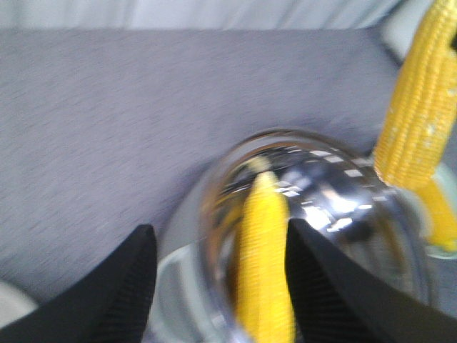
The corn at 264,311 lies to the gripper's right.
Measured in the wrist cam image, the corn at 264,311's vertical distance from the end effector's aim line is 16 centimetres down.
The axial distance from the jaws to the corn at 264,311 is 13 centimetres.
